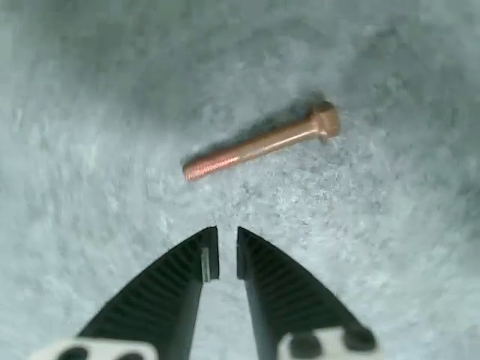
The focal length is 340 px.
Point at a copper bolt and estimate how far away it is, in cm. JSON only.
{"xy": [320, 124], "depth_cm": 16.1}
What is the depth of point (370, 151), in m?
0.171
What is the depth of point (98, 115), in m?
0.156
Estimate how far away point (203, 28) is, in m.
0.143
